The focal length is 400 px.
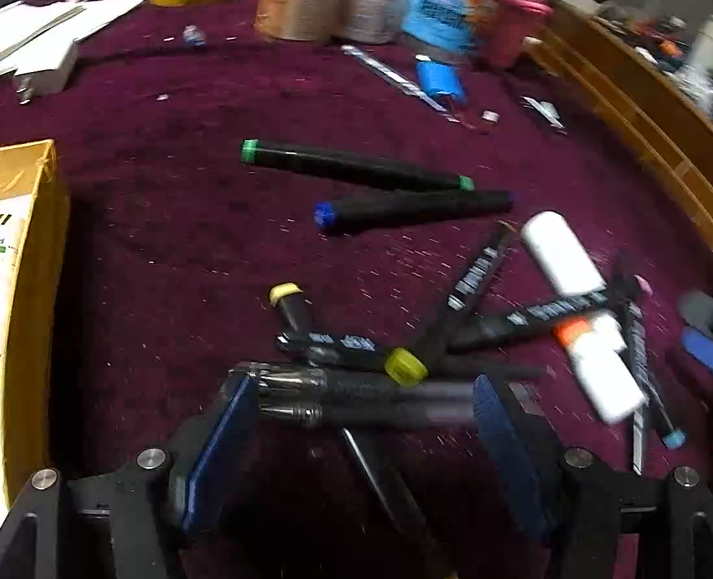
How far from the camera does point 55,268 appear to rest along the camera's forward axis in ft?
0.483

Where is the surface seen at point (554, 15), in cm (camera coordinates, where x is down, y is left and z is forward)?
(-85.7, -62.1, 92.5)

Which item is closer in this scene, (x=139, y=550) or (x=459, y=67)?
(x=139, y=550)

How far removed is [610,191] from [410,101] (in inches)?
8.58

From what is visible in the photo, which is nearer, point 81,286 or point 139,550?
point 139,550

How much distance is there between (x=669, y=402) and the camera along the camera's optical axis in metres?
0.210

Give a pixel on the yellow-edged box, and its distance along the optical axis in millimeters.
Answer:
(27,302), 115 millimeters

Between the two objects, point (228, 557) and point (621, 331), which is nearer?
point (228, 557)

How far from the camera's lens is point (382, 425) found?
14.8cm

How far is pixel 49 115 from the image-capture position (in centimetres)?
21.4

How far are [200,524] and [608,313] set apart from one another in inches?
9.20

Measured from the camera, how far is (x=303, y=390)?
137mm

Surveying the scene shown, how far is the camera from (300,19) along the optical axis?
318 mm

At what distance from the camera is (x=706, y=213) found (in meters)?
0.645

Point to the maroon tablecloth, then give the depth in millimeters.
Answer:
(176,237), 189 millimeters

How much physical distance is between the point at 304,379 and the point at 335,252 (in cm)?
8.7

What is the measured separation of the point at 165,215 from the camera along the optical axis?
0.194 meters

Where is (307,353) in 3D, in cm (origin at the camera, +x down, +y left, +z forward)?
(2.4, 1.8, 14.8)

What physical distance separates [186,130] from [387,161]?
0.136 metres
